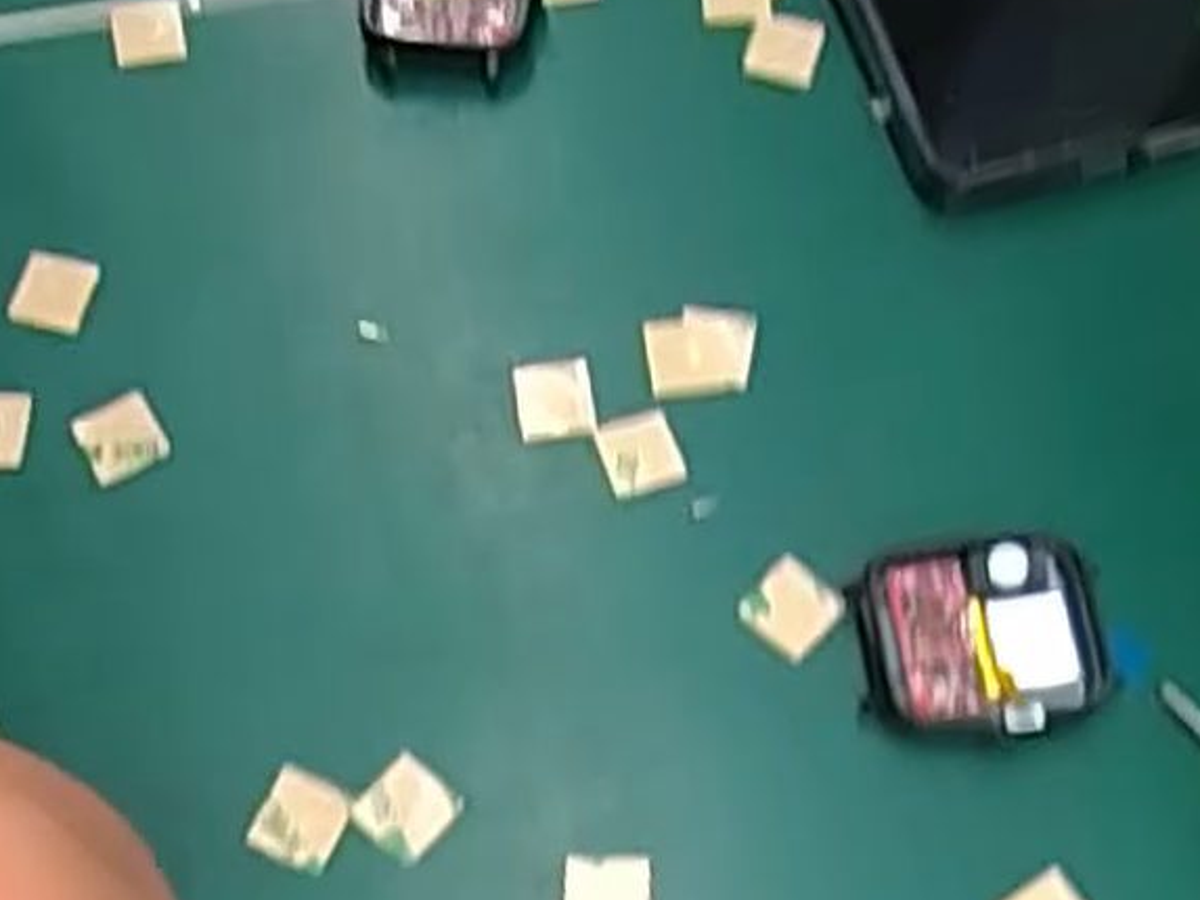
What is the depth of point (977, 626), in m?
0.307
